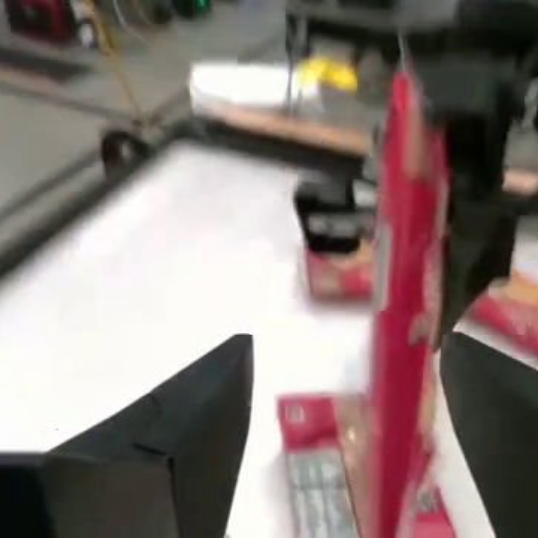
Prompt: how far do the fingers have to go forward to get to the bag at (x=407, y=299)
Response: around 6.2 cm

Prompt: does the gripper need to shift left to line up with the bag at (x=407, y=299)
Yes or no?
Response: no

